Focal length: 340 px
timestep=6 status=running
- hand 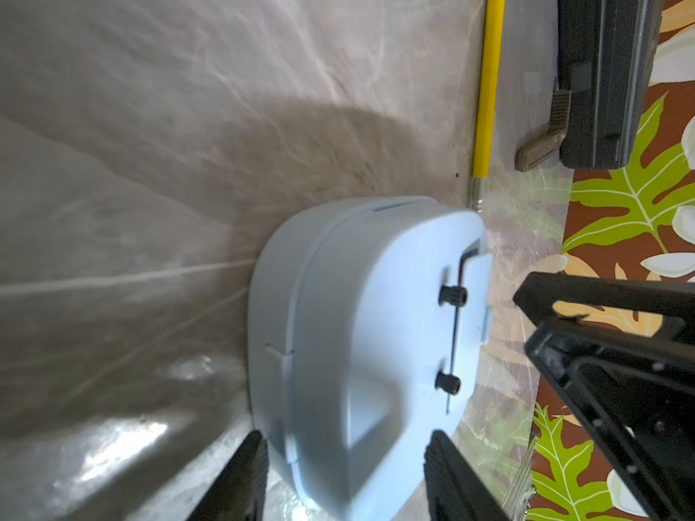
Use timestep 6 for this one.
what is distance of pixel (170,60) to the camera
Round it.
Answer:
Depth: 7 centimetres.
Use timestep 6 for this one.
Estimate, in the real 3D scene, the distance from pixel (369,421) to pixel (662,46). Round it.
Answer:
Straight line: 66 centimetres.
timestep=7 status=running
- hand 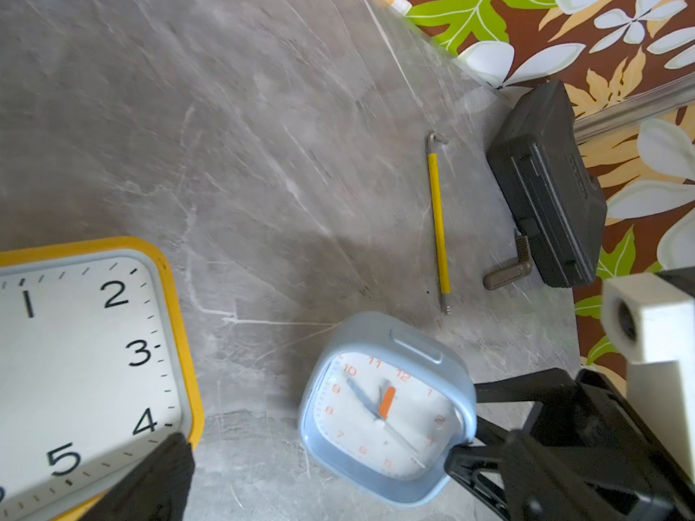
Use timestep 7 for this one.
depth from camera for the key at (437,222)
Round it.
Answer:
Close to 36 centimetres.
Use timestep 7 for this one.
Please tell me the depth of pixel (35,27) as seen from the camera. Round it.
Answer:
I'd estimate 17 centimetres.
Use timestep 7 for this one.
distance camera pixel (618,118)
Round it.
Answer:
About 62 centimetres.
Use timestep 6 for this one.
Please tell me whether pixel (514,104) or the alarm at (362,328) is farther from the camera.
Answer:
Pixel (514,104) sits farther back.
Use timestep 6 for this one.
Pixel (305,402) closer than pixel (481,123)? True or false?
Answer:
True
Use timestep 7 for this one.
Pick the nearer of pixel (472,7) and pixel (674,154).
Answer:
Pretty sure it's pixel (472,7).
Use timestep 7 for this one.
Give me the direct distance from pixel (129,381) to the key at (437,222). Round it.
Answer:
Best guess: 30 centimetres.
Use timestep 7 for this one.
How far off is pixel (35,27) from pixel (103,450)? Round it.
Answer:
roughly 19 centimetres
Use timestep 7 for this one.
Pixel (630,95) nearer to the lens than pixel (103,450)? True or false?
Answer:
False
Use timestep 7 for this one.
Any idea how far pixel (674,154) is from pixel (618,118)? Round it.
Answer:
The distance is about 11 centimetres.
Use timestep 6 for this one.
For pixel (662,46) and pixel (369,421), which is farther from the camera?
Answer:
The farther one is pixel (662,46).
